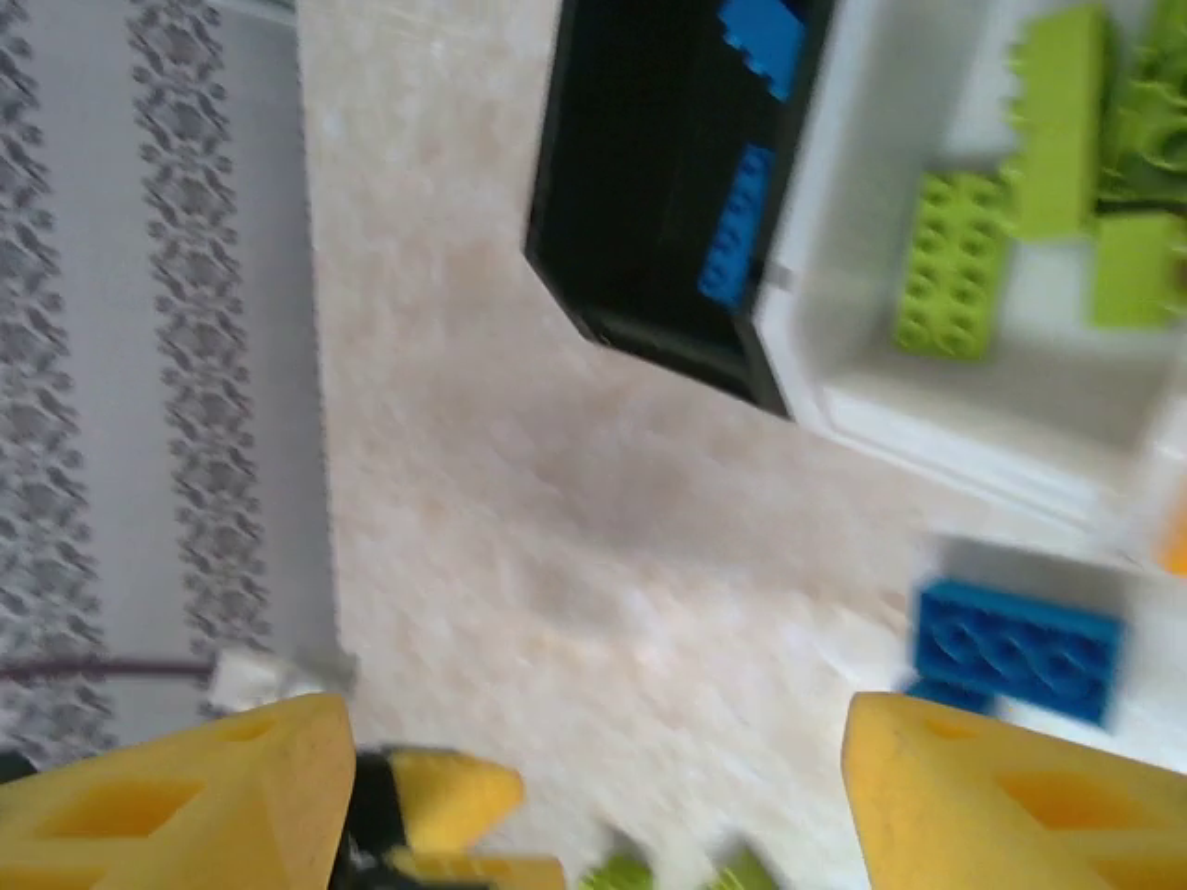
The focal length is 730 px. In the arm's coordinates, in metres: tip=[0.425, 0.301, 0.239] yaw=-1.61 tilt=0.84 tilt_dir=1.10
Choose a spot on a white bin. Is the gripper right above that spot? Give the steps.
White bin: pixel (1035, 427)
Where the gripper would land: (1031, 503)
Offset right in the image ≈ -0.004 m
Offset up in the image ≈ 0.024 m
Image right, in the arm's axes = (cos(yaw), sin(yaw)) = (cos(-1.61), sin(-1.61)) = (-0.039, -0.999)
Image up, in the arm's axes = (-sin(yaw), cos(yaw)) = (0.999, -0.039)
Move = offset right · image right + offset up · image up = -0.004 · (-0.039, -0.999) + 0.024 · (0.999, -0.039) = (0.024, 0.003) m
Target = tip + move = (0.425, 0.301) + (0.024, 0.003) = (0.449, 0.304) m
Distance to move = √(0.024² + 0.003²) = 0.024 m
Lined up (within 0.02 m)? 0.024 ≥ 0.02, so no
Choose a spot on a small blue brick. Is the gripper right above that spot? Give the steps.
Small blue brick: pixel (727, 260)
Where the gripper would land: (1031, 503)
Offset right in the image ≈ -0.121 m
Offset up in the image ≈ 0.086 m
Image right, in the arm's axes = (cos(yaw), sin(yaw)) = (cos(-1.61), sin(-1.61)) = (-0.039, -0.999)
Image up, in the arm's axes = (-sin(yaw), cos(yaw)) = (0.999, -0.039)
Move = offset right · image right + offset up · image up = -0.121 · (-0.039, -0.999) + 0.086 · (0.999, -0.039) = (0.091, 0.118) m
Target = tip + move = (0.425, 0.301) + (0.091, 0.118) = (0.516, 0.419) m
Distance to move = √(0.091² + 0.118²) = 0.149 m
Lined up (within 0.02 m)? 0.149 ≥ 0.02, so no
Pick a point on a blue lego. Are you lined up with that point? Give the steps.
Blue lego: pixel (987, 640)
Where the gripper would land: (1031, 503)
Offset right in the image ≈ -0.013 m
Offset up in the image ≈ -0.053 m
Image right, in the arm's axes = (cos(yaw), sin(yaw)) = (cos(-1.61), sin(-1.61)) = (-0.039, -0.999)
Image up, in the arm's axes = (-sin(yaw), cos(yaw)) = (0.999, -0.039)
Move = offset right · image right + offset up · image up = -0.013 · (-0.039, -0.999) + (-0.053) · (0.999, -0.039) = (-0.052, 0.015) m
Target = tip + move = (0.425, 0.301) + (-0.052, 0.015) = (0.373, 0.316) m
Distance to move = √((-0.052)² + 0.015²) = 0.054 m
Lined up (within 0.02 m)? 0.054 ≥ 0.02, so no
